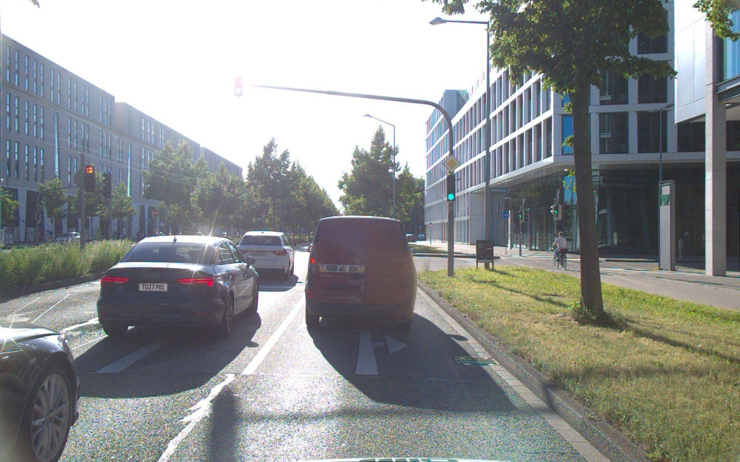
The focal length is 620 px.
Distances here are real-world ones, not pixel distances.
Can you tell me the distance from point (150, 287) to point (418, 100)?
13798 mm

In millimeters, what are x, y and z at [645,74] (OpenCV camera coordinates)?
(4218, -2279, 9740)

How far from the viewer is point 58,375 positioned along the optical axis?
156 inches

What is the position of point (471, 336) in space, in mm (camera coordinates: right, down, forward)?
(1458, 1598, 9515)

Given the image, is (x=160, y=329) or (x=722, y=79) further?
(x=722, y=79)

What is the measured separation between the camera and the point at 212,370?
7077mm

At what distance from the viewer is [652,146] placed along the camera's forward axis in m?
45.1

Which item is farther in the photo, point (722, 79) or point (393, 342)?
point (722, 79)

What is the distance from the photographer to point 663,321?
420 inches

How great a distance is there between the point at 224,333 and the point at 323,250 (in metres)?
1.87

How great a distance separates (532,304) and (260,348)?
20.5 ft

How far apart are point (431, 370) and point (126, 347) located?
13.2 ft

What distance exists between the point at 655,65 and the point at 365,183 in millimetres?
52866

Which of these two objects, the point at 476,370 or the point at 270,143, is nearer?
the point at 476,370

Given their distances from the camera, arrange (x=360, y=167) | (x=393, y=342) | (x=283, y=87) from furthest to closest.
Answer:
(x=360, y=167), (x=283, y=87), (x=393, y=342)

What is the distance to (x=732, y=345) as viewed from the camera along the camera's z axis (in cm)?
828

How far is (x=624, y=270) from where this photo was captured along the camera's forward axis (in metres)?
28.4

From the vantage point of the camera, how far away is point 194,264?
27.4ft

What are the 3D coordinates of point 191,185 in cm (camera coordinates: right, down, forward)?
(-2031, -439, 6860)

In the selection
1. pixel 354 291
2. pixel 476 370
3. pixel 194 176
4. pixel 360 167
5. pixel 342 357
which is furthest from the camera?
pixel 194 176

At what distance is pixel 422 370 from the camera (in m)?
7.15

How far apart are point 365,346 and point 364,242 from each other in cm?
164

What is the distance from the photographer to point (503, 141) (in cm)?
6184
